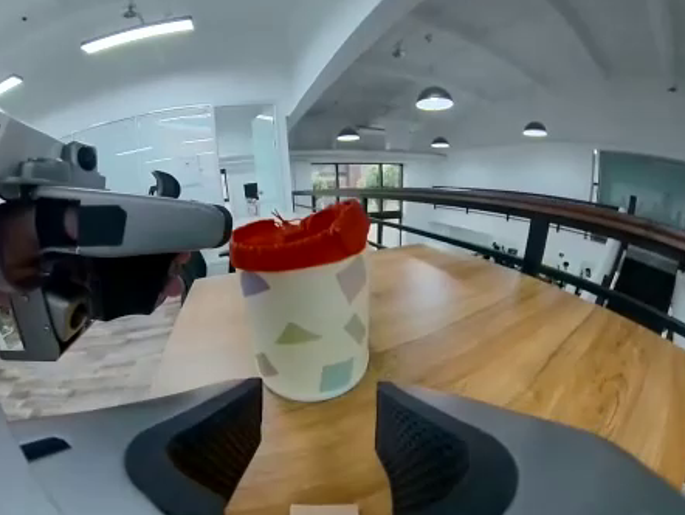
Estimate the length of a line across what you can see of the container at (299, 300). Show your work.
Physical size ≈ 26.7 cm
Edge pixels: (295, 220), (333, 398)
Size in pixels = √((333 − 295)² + (398 − 220)²) = 182 px
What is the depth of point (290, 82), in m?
2.782
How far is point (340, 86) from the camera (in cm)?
428.4
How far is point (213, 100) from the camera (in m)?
2.665
